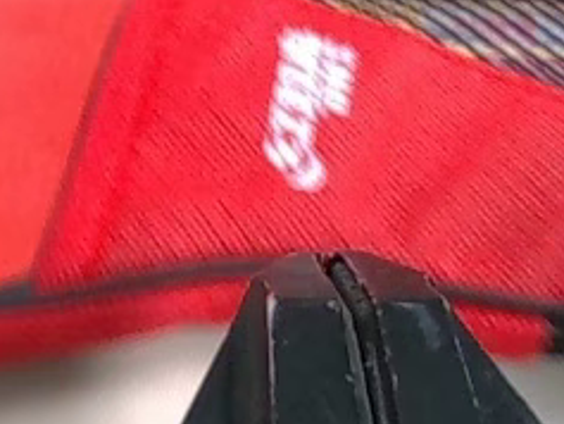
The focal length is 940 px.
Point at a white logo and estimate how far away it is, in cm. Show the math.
Pixel: (315, 70)
Edges: (269, 104), (344, 116)
Span in pixels = sqrt((344 - 269)**2 + (116 - 104)**2) = 76 px
Real span ~ 1.5 cm
Depth = focal length * real span / span in pixels = 940 * 1.5 / 76 = 18.6 cm
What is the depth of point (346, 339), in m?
0.074
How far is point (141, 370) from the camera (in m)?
0.173
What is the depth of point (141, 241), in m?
0.163
